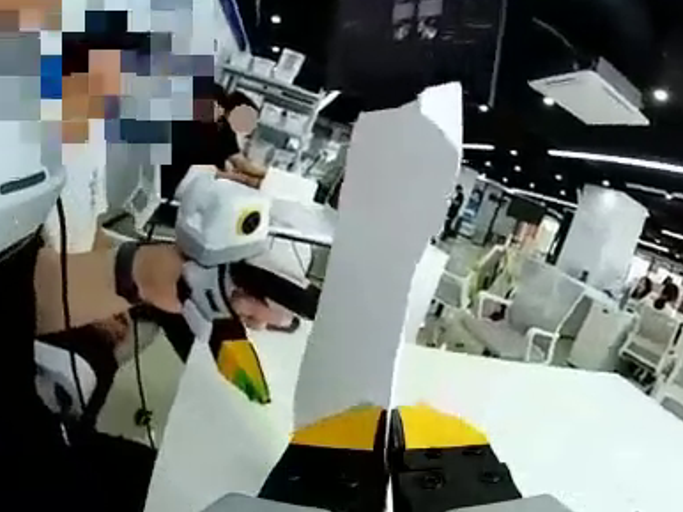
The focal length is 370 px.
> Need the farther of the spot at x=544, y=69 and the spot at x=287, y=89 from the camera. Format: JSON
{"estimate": "spot at x=287, y=89"}
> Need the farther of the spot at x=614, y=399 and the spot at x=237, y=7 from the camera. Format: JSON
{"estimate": "spot at x=237, y=7"}
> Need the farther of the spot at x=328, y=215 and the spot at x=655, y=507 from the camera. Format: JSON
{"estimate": "spot at x=328, y=215"}
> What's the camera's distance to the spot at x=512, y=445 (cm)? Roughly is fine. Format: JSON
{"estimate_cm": 47}
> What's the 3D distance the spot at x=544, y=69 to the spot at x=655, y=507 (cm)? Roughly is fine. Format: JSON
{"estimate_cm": 372}
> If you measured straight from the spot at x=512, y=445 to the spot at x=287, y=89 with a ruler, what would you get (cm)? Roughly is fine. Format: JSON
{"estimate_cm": 496}
